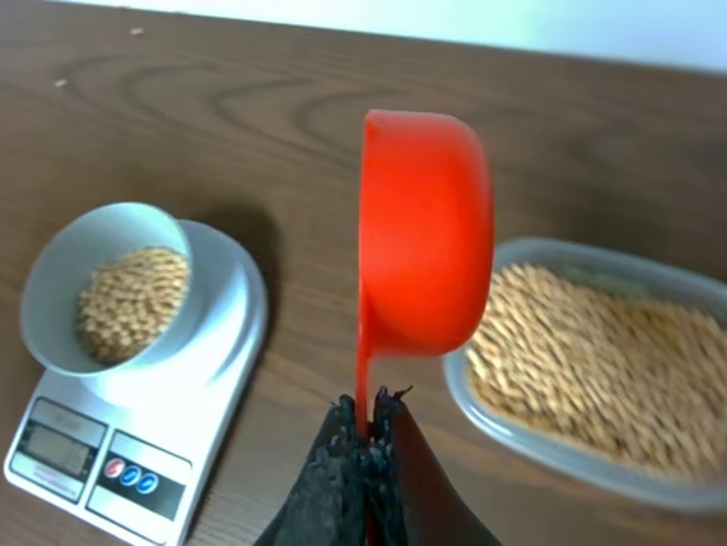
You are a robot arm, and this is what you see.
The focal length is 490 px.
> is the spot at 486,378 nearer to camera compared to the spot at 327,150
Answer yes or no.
yes
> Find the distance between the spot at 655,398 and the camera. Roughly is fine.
27cm
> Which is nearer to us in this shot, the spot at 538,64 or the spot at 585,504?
the spot at 585,504
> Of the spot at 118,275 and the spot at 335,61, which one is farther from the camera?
the spot at 335,61
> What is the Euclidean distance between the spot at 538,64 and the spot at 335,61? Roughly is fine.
18cm
